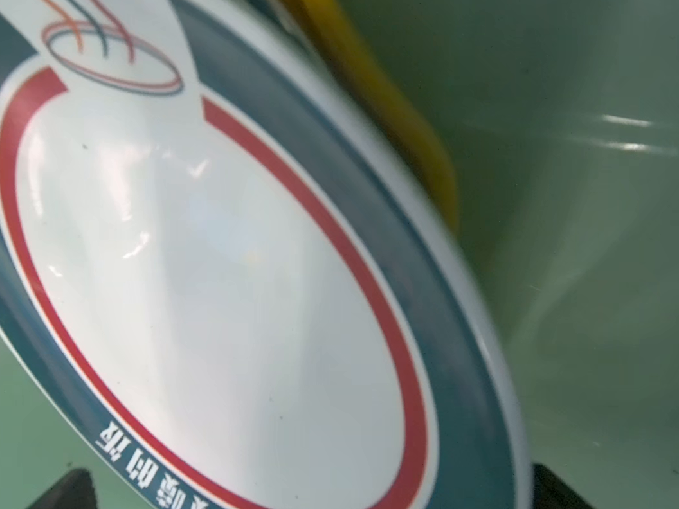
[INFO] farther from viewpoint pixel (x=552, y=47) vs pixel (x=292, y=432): pixel (x=292, y=432)
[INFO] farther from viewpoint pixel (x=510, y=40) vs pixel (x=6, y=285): pixel (x=6, y=285)
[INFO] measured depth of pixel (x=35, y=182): 11 cm
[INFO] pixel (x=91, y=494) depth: 9 cm
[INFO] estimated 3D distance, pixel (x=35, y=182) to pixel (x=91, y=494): 7 cm
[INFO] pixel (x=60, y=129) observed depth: 9 cm
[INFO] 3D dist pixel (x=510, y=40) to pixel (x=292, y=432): 9 cm
